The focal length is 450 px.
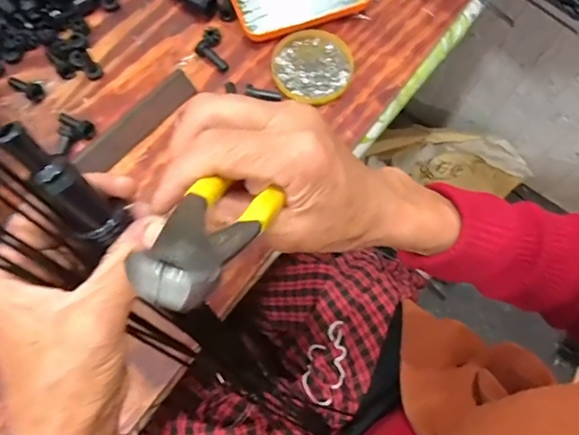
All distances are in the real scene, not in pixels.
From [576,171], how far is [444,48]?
735mm

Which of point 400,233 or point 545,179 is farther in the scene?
point 545,179

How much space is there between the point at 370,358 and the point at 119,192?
389 mm

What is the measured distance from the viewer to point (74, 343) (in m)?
0.201

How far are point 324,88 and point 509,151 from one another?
2.802 ft

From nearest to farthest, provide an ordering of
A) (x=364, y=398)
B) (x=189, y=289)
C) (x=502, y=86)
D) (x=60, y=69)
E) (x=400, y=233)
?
(x=189, y=289)
(x=400, y=233)
(x=60, y=69)
(x=364, y=398)
(x=502, y=86)

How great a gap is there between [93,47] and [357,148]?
0.978 ft

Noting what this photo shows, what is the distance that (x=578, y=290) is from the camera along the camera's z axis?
0.296 m

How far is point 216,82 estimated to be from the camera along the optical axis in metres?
0.479

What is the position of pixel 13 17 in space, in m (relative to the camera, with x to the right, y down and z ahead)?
(-0.284, -0.207, 0.482)

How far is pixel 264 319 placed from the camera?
2.175 ft

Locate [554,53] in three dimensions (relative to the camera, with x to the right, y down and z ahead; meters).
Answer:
(0.539, -0.333, 0.887)

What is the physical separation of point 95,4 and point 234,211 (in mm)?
399

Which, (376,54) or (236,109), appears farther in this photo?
(376,54)

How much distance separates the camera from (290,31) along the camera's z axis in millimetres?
479

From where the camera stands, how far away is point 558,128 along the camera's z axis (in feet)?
3.216

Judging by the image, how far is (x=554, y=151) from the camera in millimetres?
1034

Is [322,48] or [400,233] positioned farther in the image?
[322,48]

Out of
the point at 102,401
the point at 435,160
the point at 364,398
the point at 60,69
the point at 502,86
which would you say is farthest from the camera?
the point at 435,160

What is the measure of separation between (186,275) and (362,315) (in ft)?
1.392

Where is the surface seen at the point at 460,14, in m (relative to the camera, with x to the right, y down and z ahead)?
(0.200, -0.237, 0.516)

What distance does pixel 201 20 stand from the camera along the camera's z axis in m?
0.504

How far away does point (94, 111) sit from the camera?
1.548ft
